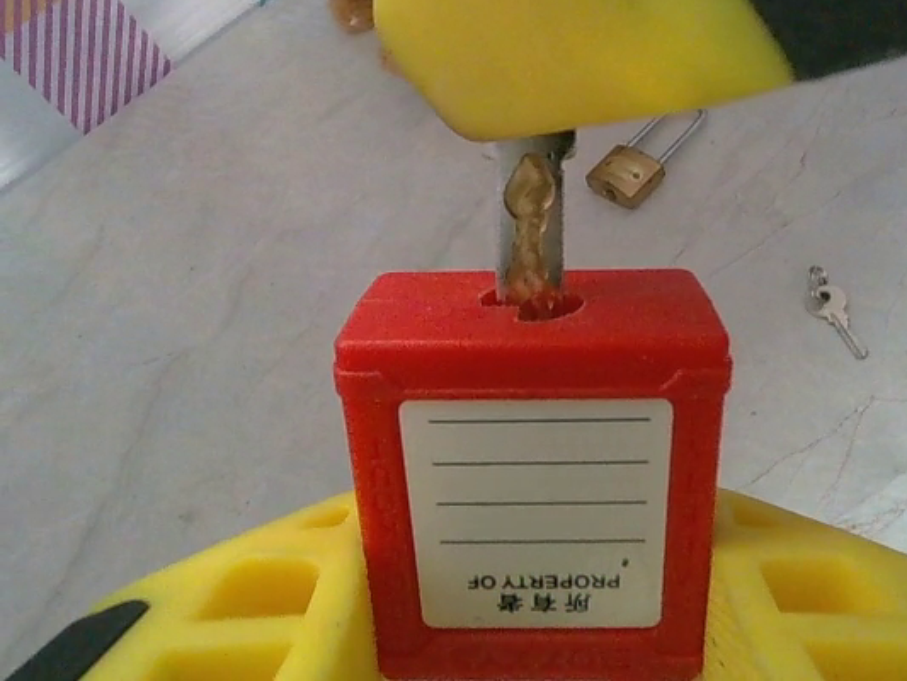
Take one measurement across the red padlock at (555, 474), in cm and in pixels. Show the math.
True span ≈ 3.6 cm
Opposite edges: (354, 474), (717, 474)
Span in the image = 717 - 354 = 363 px
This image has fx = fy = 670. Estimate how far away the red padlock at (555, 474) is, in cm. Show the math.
Depth = focal length · true span / span in the image = 670 · 3.6 / 363 = 6.6 cm
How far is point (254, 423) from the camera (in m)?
0.31
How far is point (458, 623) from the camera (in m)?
0.07
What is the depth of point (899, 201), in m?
0.29
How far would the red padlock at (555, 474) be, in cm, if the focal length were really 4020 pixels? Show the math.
Depth = focal length · true span / span in the image = 4020 · 3.6 / 363 = 39.9 cm
